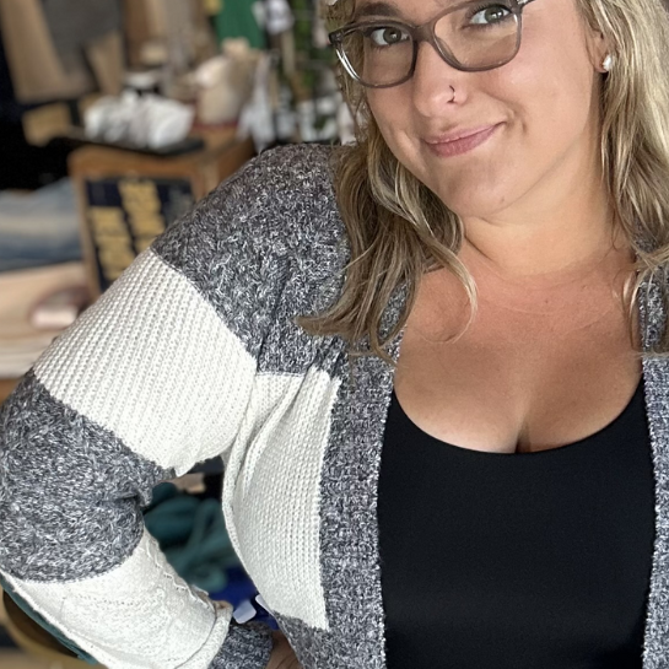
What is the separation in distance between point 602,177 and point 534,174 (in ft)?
0.41

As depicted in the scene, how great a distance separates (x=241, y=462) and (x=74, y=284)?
170 centimetres

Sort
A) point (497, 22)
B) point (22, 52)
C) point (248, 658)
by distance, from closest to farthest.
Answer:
1. point (497, 22)
2. point (248, 658)
3. point (22, 52)

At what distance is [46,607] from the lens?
1.33m

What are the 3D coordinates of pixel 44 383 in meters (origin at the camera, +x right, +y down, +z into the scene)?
(-0.24, 0.04, 1.22)

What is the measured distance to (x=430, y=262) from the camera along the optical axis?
4.24ft

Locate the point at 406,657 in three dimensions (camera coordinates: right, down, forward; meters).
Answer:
(0.06, 0.27, 1.22)

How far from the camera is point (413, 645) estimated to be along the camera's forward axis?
47.8 inches

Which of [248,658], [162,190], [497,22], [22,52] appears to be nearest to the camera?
[497,22]

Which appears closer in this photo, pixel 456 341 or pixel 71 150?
pixel 456 341

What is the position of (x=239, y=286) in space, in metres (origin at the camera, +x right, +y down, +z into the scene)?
(-0.08, -0.04, 1.23)

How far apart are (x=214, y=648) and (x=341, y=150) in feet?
1.59

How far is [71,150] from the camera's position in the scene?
275 centimetres

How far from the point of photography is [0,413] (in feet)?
4.12

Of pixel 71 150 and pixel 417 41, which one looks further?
pixel 71 150

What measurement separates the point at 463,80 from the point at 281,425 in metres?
0.32

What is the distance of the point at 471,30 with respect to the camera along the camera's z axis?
1.15m

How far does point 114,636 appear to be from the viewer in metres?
1.33

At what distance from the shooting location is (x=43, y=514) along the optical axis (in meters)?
1.25

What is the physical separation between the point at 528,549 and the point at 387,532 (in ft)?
0.38

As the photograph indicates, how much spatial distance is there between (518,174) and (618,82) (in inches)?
5.2

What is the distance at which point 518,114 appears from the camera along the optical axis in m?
1.16

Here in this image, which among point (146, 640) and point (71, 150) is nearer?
point (146, 640)
